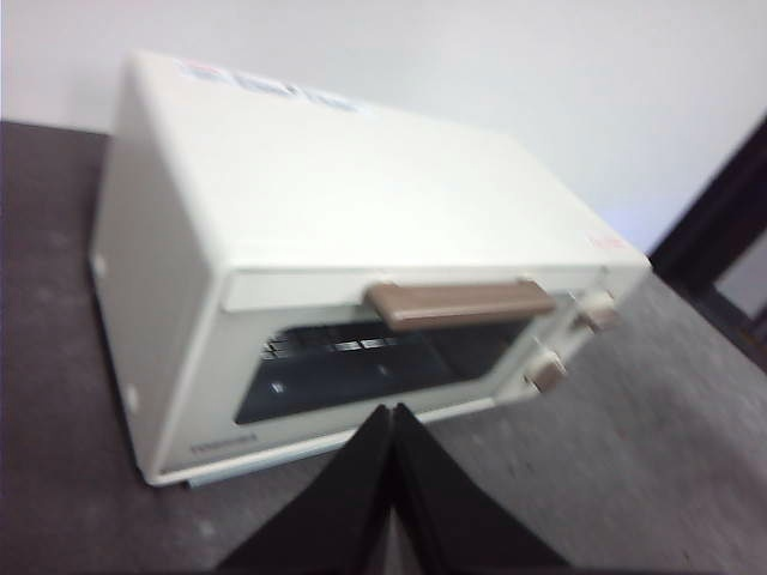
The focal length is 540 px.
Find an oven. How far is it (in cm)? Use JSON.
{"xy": [336, 240], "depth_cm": 27.1}
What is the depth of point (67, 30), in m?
0.549
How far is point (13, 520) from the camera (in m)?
0.304
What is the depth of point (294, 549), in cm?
7.1
